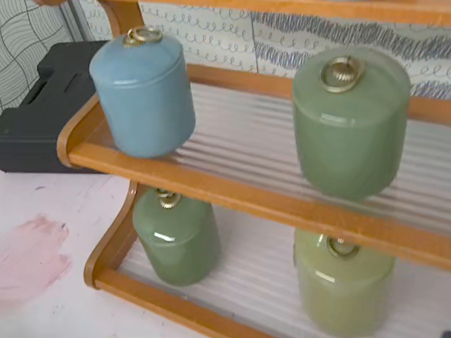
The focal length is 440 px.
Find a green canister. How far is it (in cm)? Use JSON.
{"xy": [352, 87], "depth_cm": 26.7}
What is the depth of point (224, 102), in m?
0.415
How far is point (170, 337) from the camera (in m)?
0.420
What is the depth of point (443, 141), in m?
0.338
